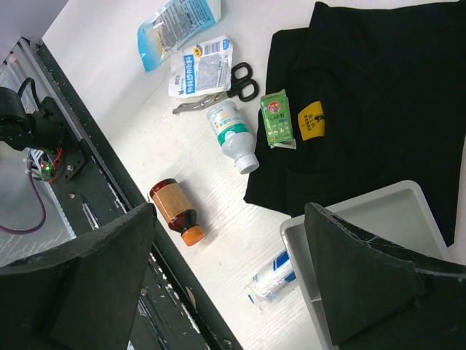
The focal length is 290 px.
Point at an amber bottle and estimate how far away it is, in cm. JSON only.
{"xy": [177, 211], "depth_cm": 39.5}
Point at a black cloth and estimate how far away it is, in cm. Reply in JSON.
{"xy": [384, 71], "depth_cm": 32.5}
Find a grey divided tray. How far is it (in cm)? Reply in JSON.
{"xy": [394, 211], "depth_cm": 30.4}
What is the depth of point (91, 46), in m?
0.572
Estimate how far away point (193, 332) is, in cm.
40.4
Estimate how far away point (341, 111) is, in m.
0.331
